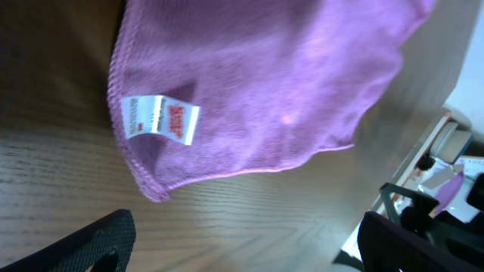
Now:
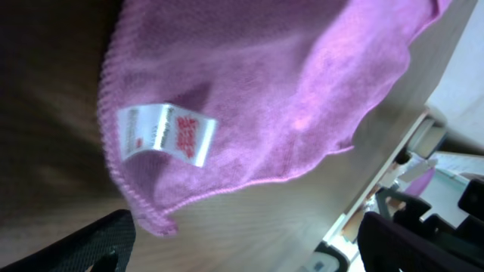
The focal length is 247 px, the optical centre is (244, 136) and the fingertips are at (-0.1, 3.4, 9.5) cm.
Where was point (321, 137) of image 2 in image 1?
[311, 131]
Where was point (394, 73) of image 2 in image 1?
[384, 72]
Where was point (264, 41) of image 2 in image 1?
[236, 45]
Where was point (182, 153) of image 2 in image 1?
[174, 135]
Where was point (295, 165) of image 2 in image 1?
[286, 156]
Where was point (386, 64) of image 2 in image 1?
[374, 64]
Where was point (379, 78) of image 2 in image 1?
[367, 77]
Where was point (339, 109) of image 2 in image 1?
[327, 105]
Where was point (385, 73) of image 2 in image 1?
[373, 72]
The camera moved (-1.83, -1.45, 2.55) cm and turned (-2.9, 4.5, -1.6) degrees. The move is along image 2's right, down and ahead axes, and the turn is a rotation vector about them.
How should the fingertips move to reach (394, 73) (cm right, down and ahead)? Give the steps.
Same point in image 1: (384, 72)
Lens distortion: small
Without the rotation = (384, 72) rotated by (2.9, -4.5, 1.6) degrees = (363, 65)
Shift in x = 363 - 394 = -31 px
Pixels from centre = 363 - 244 = 119 px
Depth = (focal length · move right - pixels from centre · move ahead) / shift = (247 · (-1.83) - 119 · 2.55) / (-31) = (-452.01 - 303.45) / (-31) = -755.46 / (-31) = 24.4 cm
Right of the camera ≈ 15.0 cm
Down from the camera ≈ -6.3 cm
From the fingertips = (right, down, depth) - fingertips = (15.0, -6.3, 24.4) - (-0.1, 3.4, 9.5) = (15.1, -9.7, 14.9) cm
Would the fingertips close on that exact spot? no
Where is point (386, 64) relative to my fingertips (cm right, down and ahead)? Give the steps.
Same point in image 1: (374, 64)
Lens distortion: small
Without the rotation = (374, 64) rotated by (2.9, -4.5, 1.6) degrees = (354, 57)
Shift in x = 354 - 386 = -32 px
Pixels from centre = 354 - 244 = 110 px
Depth = (focal length · move right - pixels from centre · move ahead) / shift = (247 · (-1.83) - 110 · 2.55) / (-32) = (-452.01 - 280.5) / (-32) = -732.51 / (-32) = 22.9 cm
Right of the camera ≈ 13.4 cm
Down from the camera ≈ -6.7 cm
From the fingertips = (right, down, depth) - fingertips = (13.4, -6.7, 22.9) - (-0.1, 3.4, 9.5) = (13.5, -10.1, 13.4) cm
Would the fingertips close on that exact spot? no
